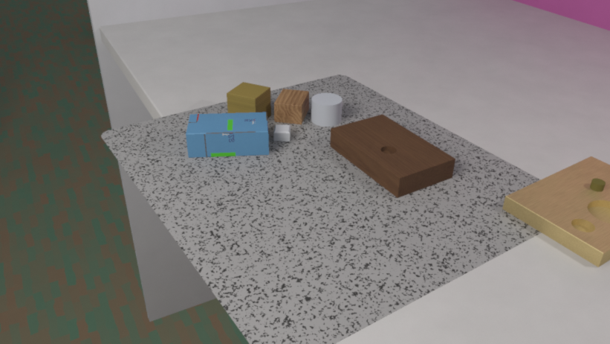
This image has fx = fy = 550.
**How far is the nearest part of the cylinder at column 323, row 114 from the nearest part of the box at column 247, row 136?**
6.7 cm

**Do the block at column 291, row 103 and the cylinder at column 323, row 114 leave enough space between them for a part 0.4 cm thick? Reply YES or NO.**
YES

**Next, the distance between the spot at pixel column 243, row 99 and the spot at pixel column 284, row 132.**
7.2 cm

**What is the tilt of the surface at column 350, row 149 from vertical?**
0 deg

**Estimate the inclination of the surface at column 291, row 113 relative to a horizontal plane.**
90 deg

